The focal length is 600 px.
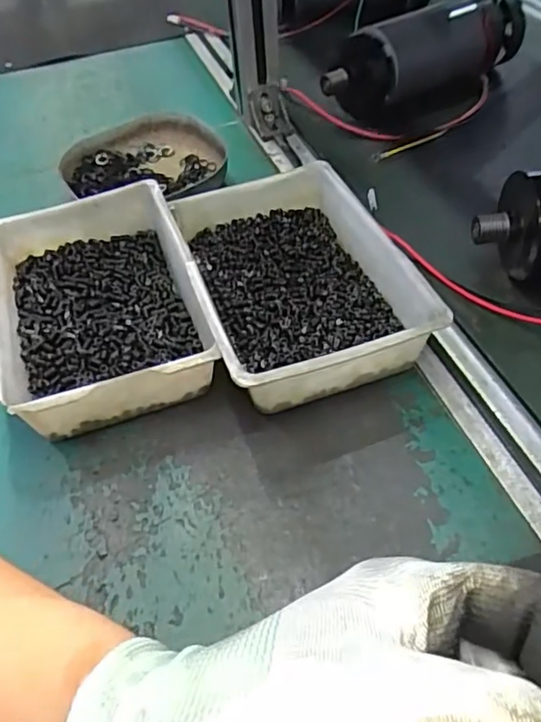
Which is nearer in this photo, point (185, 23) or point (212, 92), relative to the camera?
point (212, 92)

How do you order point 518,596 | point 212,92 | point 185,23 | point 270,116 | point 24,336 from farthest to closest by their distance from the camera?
point 185,23, point 212,92, point 270,116, point 24,336, point 518,596

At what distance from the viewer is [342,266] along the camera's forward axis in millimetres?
451

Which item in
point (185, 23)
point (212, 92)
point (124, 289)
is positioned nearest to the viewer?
point (124, 289)

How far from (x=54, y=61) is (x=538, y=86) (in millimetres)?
595

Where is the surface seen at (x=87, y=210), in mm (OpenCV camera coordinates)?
(-145, -120, 475)

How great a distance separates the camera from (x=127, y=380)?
0.356 m

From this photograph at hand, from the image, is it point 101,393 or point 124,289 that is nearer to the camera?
point 101,393

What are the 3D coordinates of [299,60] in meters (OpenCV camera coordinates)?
(0.037, -0.382, 0.750)

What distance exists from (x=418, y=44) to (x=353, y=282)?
1.032 feet

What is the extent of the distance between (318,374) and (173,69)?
57.3 centimetres

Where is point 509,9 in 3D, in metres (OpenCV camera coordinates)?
(0.253, -0.372, 0.622)

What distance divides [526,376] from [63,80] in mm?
646

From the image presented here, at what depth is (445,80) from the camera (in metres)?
0.616

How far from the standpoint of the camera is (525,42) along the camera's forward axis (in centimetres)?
65.3

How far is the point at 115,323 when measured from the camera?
16.71 inches

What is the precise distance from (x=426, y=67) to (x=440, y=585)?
0.579 m

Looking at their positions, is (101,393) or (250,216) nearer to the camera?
(101,393)

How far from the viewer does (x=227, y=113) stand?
2.138 feet

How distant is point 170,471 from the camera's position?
0.367m

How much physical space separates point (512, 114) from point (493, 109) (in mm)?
20

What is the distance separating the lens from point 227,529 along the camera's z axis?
1.116 ft

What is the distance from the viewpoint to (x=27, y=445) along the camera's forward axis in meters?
0.387
